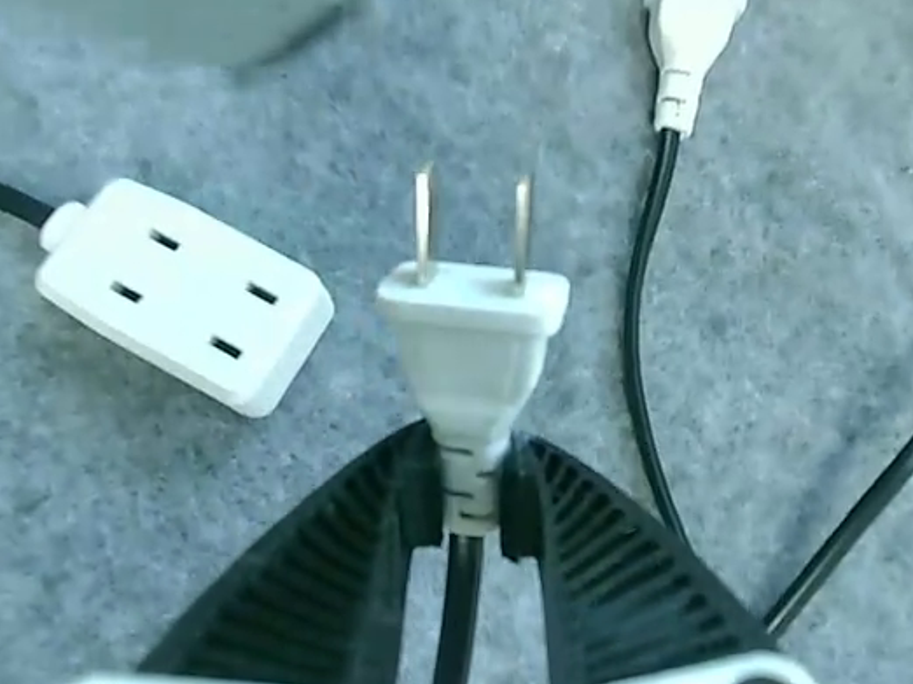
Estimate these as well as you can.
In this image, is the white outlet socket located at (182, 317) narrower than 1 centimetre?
no

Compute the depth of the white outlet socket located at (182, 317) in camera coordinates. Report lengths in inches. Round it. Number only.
6

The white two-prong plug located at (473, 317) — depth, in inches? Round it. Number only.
4

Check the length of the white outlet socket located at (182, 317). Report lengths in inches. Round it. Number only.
2

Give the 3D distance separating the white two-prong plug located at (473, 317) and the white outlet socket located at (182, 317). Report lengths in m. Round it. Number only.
0.08

